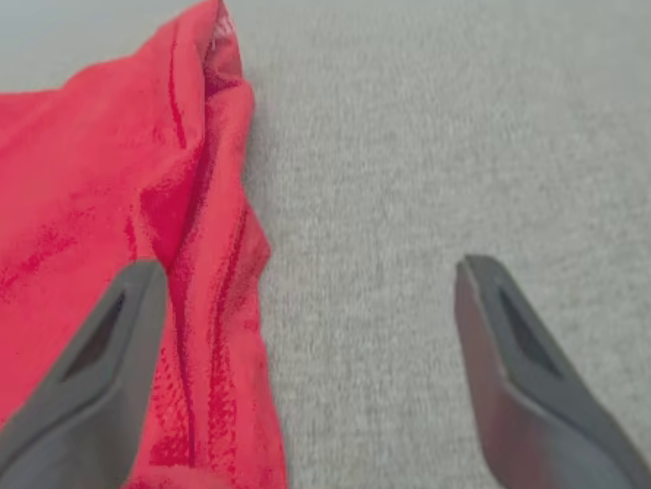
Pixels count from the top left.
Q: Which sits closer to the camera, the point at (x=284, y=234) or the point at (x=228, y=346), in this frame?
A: the point at (x=228, y=346)
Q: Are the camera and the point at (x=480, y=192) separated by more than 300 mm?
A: nope
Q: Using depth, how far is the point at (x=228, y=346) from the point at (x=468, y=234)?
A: 71 mm
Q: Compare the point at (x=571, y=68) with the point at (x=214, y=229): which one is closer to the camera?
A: the point at (x=214, y=229)
